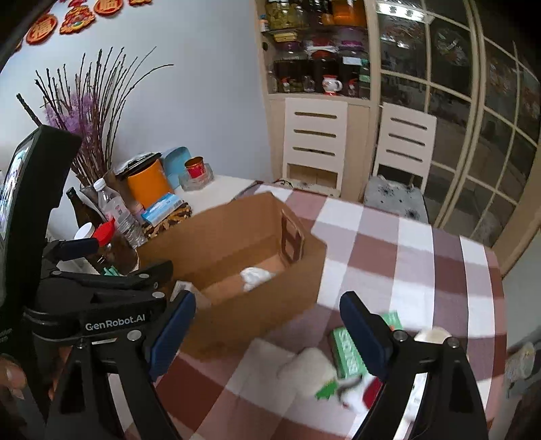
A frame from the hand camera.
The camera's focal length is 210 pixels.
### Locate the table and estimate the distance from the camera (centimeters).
(x=388, y=244), 42 centimeters

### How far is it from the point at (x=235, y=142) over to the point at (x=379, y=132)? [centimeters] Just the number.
86

